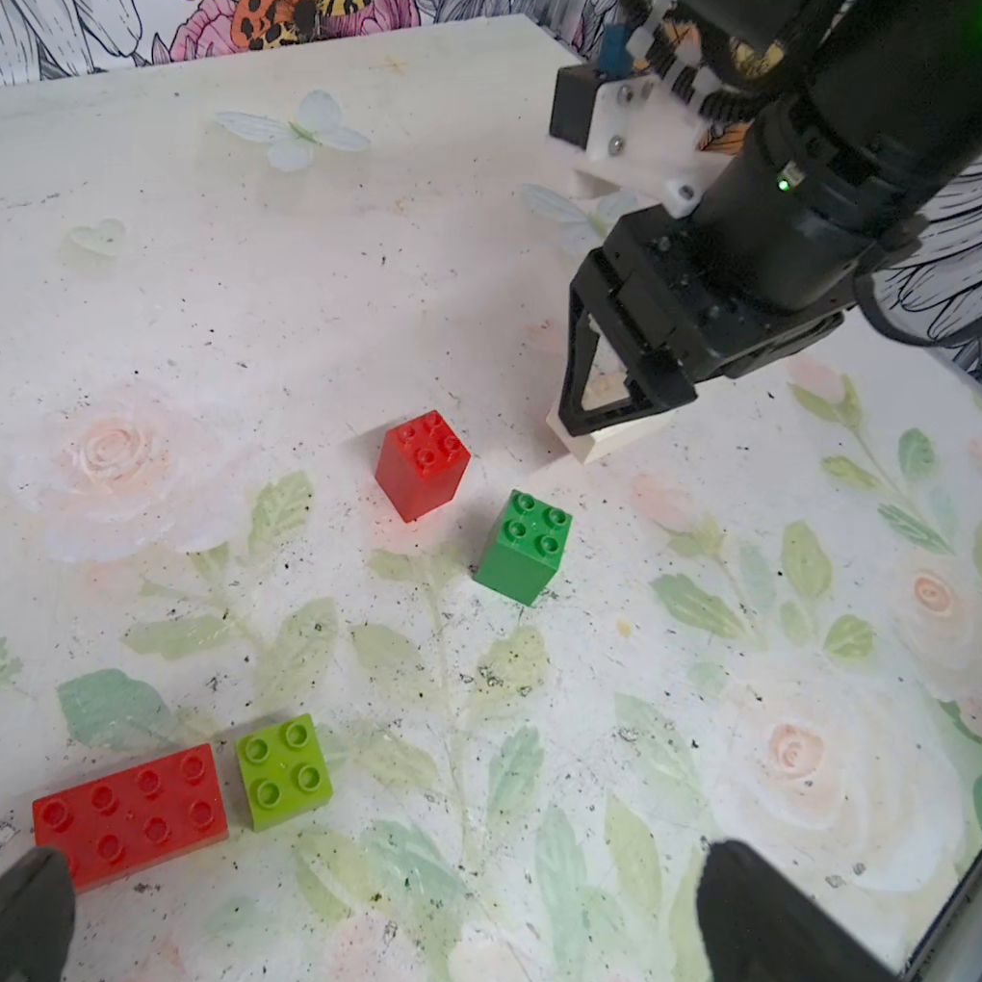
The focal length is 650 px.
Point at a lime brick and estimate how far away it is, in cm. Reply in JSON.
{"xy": [286, 772], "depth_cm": 24.7}
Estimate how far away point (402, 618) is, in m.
0.309
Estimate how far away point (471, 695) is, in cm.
29.5
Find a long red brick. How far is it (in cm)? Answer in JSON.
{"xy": [131, 814], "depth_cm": 23.2}
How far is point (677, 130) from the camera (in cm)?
26.7
